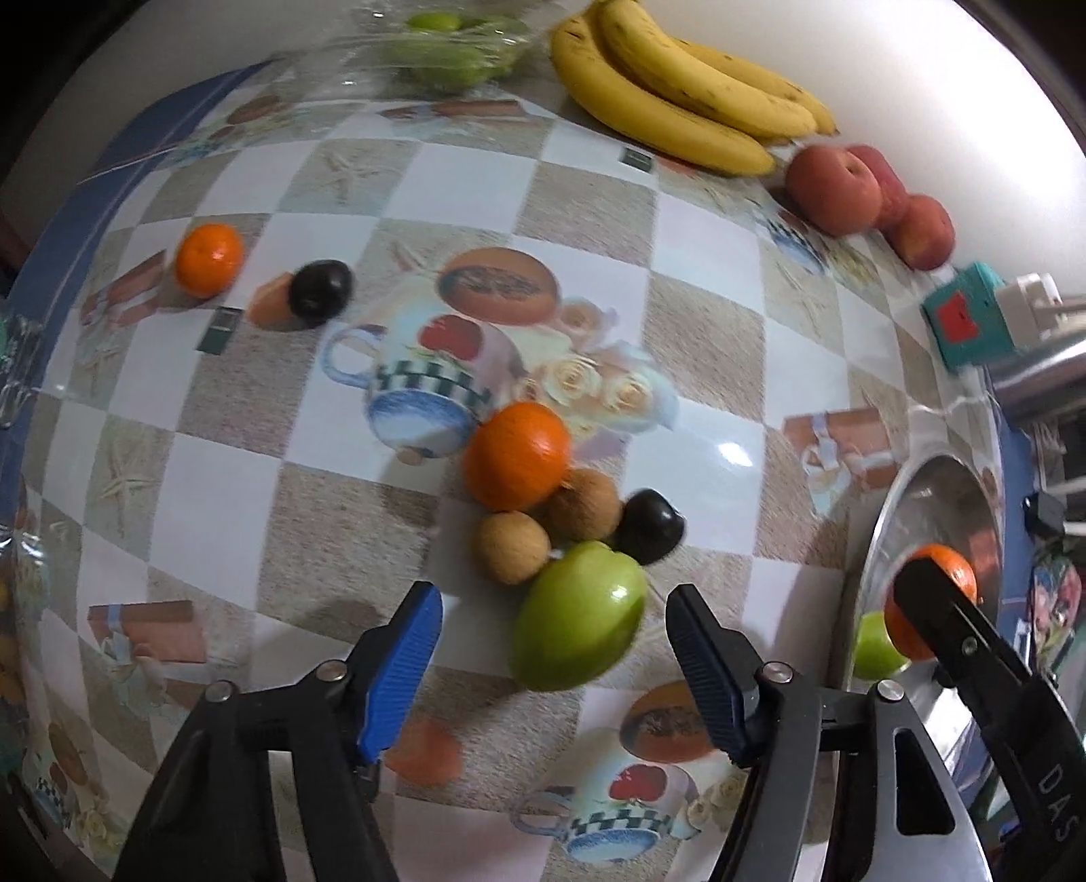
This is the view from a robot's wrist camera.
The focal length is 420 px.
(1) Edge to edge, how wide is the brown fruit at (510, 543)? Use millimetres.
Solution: Around 24 mm across.
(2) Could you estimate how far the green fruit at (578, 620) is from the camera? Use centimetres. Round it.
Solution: Close to 11 cm.
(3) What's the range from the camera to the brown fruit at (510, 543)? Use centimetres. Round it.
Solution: 13 cm or so.
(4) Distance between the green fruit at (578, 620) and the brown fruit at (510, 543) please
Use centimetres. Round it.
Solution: Around 3 cm.
